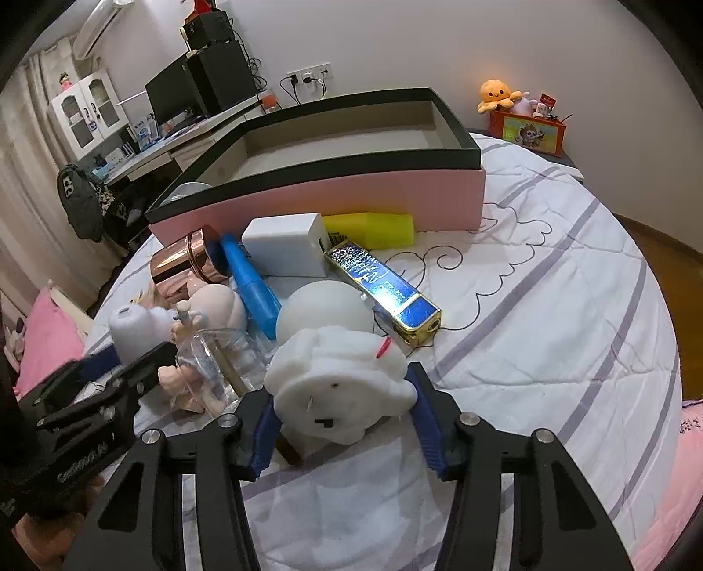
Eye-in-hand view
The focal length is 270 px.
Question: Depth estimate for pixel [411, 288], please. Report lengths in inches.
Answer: 5.3

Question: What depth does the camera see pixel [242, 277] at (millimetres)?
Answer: 155

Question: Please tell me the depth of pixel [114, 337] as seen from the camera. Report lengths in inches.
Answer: 4.4

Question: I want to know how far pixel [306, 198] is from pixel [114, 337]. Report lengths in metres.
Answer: 0.149

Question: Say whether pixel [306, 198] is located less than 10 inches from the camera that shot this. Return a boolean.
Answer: true

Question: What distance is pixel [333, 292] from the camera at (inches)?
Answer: 4.6

